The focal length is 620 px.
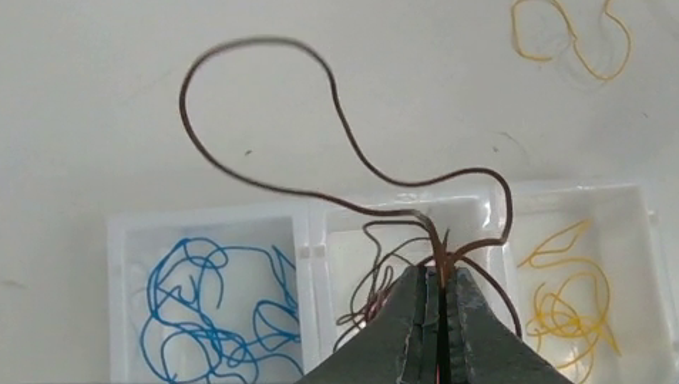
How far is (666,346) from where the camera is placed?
38.7cm

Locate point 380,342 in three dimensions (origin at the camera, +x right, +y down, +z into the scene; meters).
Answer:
(0.006, 0.023, 0.092)

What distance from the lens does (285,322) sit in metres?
0.465

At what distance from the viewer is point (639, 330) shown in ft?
1.383

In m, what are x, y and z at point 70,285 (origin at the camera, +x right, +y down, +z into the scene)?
(-0.191, 0.068, 0.480)

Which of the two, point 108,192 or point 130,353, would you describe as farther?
point 108,192

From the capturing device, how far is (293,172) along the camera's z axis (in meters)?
0.497

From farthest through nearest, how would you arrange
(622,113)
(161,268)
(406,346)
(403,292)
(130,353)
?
(622,113) > (161,268) > (130,353) > (403,292) > (406,346)

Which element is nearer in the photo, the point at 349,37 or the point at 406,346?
the point at 406,346

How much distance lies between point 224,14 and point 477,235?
0.928 feet

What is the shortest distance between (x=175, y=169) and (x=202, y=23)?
0.409 ft

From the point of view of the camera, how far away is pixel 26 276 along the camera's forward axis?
0.482m

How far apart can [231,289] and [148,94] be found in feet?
0.554

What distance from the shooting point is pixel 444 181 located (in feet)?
1.623

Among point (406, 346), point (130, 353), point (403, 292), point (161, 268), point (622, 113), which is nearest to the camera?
point (406, 346)

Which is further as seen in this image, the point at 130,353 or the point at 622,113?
the point at 622,113

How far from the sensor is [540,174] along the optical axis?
1.623 ft

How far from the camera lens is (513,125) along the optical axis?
0.504 m

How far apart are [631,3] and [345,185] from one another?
31.6 centimetres

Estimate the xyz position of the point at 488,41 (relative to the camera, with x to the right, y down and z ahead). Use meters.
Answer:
(0.131, -0.131, 0.522)

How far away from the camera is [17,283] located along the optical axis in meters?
0.481

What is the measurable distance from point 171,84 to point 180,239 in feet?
0.482

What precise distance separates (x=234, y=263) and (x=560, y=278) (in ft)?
0.838
